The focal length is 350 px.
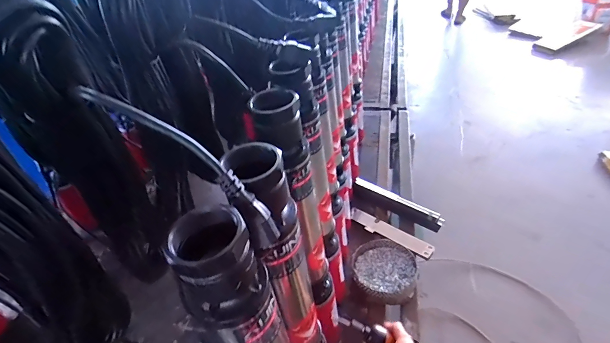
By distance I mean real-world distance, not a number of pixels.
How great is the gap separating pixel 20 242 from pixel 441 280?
171.5 centimetres

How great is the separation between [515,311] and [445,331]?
13.26 inches

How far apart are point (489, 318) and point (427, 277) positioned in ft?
0.969

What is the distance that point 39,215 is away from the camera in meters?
0.273

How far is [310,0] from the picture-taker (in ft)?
1.832

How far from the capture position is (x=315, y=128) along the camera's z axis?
489 millimetres

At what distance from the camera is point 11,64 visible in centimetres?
24.4

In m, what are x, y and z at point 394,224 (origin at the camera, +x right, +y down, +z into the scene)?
(0.236, 0.138, 0.928)

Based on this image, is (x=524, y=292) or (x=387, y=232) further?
(x=524, y=292)

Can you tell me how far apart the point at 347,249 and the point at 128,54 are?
0.630m

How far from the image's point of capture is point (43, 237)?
0.906ft

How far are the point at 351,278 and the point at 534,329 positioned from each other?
1.171m

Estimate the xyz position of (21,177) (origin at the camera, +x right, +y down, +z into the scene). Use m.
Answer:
(-0.216, 0.004, 0.265)

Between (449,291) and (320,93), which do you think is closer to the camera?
(320,93)

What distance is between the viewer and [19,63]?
0.805 feet

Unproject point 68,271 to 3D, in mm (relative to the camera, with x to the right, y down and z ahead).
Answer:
(-205, 87, 302)

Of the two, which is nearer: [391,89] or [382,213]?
[382,213]

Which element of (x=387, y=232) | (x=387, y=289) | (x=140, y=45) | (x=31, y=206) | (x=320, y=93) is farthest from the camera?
(x=387, y=232)

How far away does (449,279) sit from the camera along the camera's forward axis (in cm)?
167.5

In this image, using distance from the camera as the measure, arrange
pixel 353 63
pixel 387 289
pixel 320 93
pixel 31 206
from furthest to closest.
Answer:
pixel 353 63, pixel 387 289, pixel 320 93, pixel 31 206

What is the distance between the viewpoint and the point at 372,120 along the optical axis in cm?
131.0

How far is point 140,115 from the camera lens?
243 millimetres

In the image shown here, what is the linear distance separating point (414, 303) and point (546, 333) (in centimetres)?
110.6
